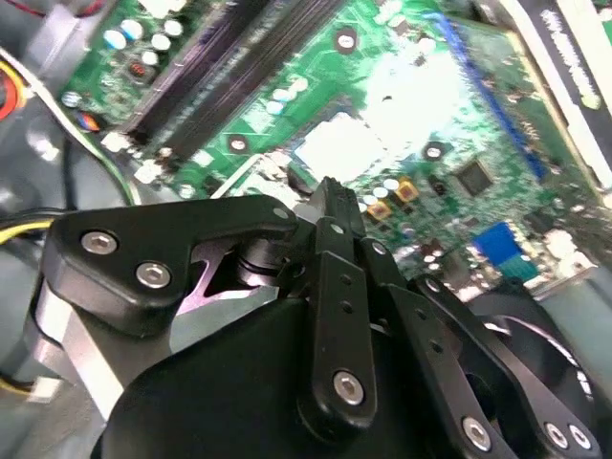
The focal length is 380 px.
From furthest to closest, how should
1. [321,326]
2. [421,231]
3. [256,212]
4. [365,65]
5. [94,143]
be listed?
[421,231] → [94,143] → [365,65] → [256,212] → [321,326]

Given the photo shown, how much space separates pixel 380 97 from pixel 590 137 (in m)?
0.09

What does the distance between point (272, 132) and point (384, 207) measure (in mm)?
76

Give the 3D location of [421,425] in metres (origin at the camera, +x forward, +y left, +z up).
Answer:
(0.071, -0.022, -0.038)

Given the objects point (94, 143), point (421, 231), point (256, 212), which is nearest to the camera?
point (256, 212)

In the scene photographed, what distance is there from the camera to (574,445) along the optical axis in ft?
0.27

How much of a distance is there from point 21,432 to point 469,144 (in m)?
0.27

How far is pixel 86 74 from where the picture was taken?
18.4cm

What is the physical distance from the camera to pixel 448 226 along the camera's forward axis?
0.23 meters

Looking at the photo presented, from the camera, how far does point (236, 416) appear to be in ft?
0.19

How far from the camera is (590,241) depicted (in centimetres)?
20.2

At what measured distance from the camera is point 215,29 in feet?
0.54

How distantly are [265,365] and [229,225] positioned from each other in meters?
0.04

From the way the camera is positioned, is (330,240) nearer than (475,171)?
Yes

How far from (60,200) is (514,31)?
0.25 meters

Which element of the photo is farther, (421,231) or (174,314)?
(421,231)

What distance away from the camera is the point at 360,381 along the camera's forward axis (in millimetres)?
66

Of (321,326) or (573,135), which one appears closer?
(321,326)

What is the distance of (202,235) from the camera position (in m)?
0.09

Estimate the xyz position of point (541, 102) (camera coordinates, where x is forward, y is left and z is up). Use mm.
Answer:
(123, -78, 41)

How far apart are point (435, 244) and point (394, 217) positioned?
3.4 cm

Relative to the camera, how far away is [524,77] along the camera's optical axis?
12.1 cm

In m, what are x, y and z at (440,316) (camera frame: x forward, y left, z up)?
(0.112, -0.040, -0.027)
